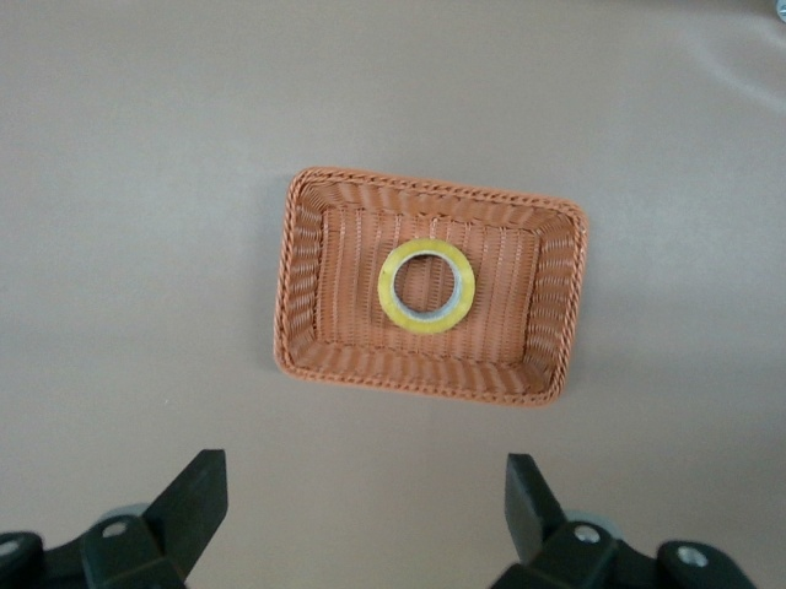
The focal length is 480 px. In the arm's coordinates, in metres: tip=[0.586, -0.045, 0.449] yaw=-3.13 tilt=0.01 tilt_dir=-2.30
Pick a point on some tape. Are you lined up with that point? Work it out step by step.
Tape: at (430, 322)
Spot straight below the gripper: (386, 321)
Error right in the picture ≈ 0.053 m
Error up in the picture ≈ 0.004 m
Picture right, in the arm's axes = (cos(yaw), sin(yaw)) = (cos(-3.13), sin(-3.13)) = (-1.000, -0.012)
Picture up, in the arm's axes = (-sin(yaw), cos(yaw)) = (0.012, -1.000)
Move = error right × picture right + error up × picture up = 0.053 × (-1.000, -0.012) + 0.004 × (0.012, -1.000) = (-0.053, -0.005) m
Goal = tip + move = (0.586, -0.045) + (-0.053, -0.005) = (0.533, -0.050) m
Distance to move = √((-0.053)² + (-0.005)²) = 0.053 m
Lined up (within 0.02 m)? 0.053 ≥ 0.02, so no
